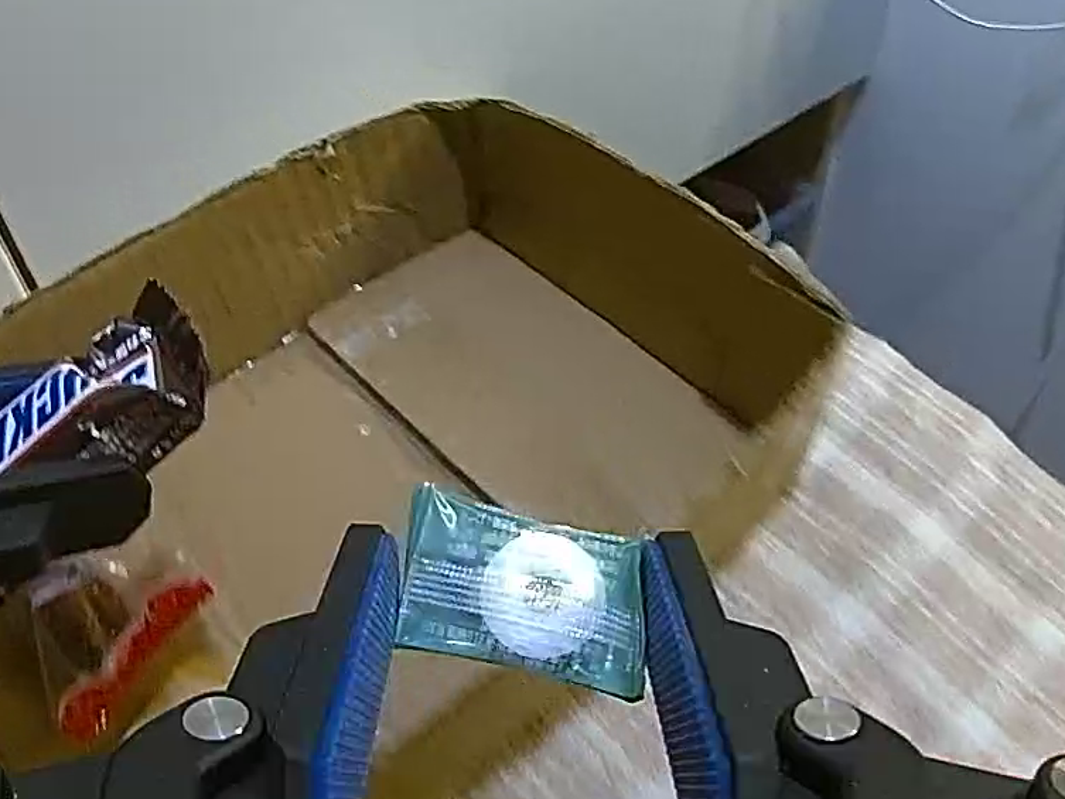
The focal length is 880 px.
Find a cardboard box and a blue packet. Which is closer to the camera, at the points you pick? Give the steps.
Cardboard box: pixel (460, 299), depth ≈ 30.9 cm
Blue packet: pixel (499, 586), depth ≈ 12.5 cm
Depths: 12.5 < 30.9
Answer: blue packet
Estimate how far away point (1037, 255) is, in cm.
61.1
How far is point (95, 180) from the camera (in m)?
0.31
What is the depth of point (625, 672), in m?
0.12
